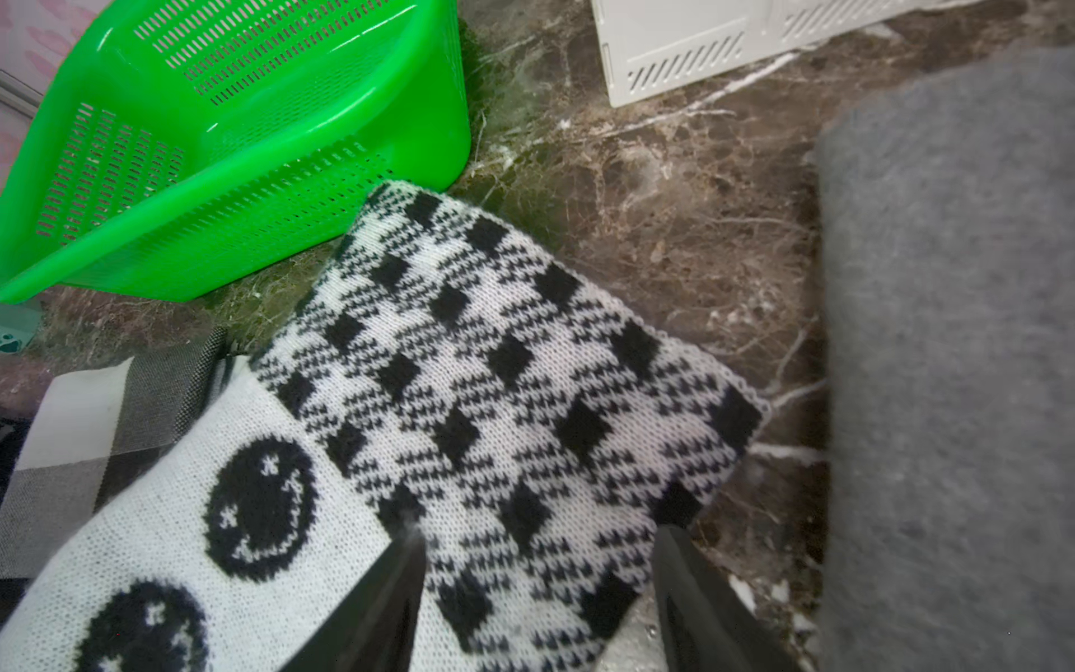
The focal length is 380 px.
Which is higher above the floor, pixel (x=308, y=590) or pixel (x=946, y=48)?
pixel (x=308, y=590)

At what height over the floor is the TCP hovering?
9.2 centimetres

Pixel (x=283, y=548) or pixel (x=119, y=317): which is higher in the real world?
pixel (x=283, y=548)

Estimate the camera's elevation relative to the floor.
19.2 centimetres

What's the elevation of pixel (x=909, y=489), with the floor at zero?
3.7 centimetres

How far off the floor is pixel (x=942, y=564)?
3.7 centimetres

